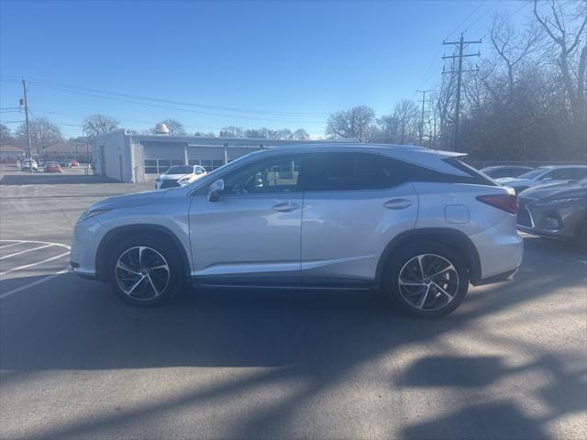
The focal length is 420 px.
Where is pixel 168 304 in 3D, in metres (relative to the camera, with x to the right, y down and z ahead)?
(-1.45, 0.99, 4.90)

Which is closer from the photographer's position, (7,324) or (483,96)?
(7,324)

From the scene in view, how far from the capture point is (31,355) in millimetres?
3799

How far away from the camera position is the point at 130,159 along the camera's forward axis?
36969 mm

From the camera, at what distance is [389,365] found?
3.58m

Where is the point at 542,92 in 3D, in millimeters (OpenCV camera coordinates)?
(18905, -9714, 32031)

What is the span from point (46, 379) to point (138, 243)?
167cm

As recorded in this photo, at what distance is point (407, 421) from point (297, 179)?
104 inches

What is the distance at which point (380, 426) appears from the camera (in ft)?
9.12

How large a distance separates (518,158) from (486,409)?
34.9m

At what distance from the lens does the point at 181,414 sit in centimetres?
291

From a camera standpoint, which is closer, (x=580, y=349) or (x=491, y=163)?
(x=580, y=349)

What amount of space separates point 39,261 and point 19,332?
3.49 meters

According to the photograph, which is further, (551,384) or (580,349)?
(580,349)

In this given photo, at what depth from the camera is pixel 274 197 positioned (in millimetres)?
4512

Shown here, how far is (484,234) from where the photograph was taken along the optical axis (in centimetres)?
440

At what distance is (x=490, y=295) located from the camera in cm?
534

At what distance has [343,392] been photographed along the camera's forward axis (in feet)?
10.4

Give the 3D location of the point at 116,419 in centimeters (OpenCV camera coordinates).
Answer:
(-120, 135, 285)

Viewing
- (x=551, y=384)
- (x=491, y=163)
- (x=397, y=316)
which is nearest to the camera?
(x=551, y=384)

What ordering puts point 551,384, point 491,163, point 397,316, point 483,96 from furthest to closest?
1. point 483,96
2. point 491,163
3. point 397,316
4. point 551,384

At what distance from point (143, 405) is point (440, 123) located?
57038 mm

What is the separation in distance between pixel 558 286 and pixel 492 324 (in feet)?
6.74
